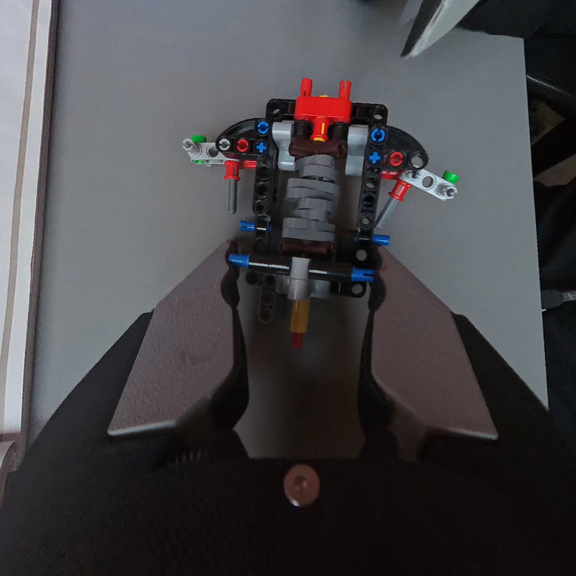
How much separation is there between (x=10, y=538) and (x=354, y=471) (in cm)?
5.5

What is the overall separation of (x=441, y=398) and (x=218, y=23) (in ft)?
0.705

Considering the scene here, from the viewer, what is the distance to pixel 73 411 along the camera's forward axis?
69 mm

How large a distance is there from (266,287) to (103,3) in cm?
16.8

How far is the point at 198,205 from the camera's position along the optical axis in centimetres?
15.2

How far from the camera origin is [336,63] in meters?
0.186

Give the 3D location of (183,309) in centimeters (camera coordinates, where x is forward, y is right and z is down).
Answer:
(9.5, -3.1, 0.6)

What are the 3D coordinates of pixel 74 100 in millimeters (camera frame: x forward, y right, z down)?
(144, -99, -88)

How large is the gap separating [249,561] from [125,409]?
0.040 m

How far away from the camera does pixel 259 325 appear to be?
0.153 m

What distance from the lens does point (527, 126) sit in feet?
0.746

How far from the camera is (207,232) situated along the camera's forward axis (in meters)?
0.152

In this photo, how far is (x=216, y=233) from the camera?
0.153m

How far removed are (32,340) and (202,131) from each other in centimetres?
12.1

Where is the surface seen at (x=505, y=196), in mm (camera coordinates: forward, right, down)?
(211, 161, -68)

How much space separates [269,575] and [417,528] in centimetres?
2.2

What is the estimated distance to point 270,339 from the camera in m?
0.154

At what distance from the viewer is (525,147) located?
8.82 inches
